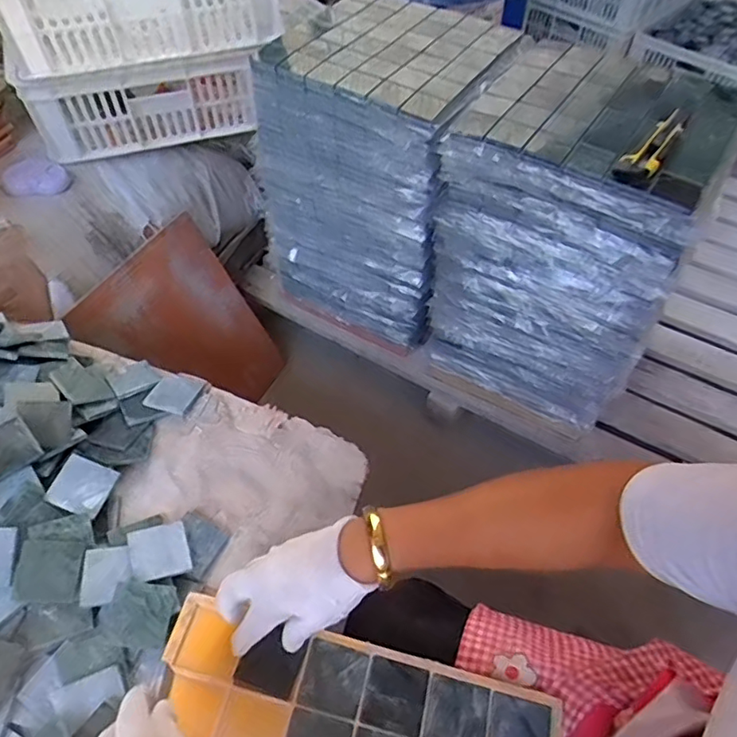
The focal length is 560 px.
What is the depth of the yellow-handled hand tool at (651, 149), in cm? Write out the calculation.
Edges: (684, 112), (624, 183)
True span across the view ≈ 11.6 cm
Span in pixels = √((684 − 624)² + (183 − 112)²) = 93 px
Depth = focal length × true span / span in pixels = 560 × 11.6 / 93 = 69.8 cm
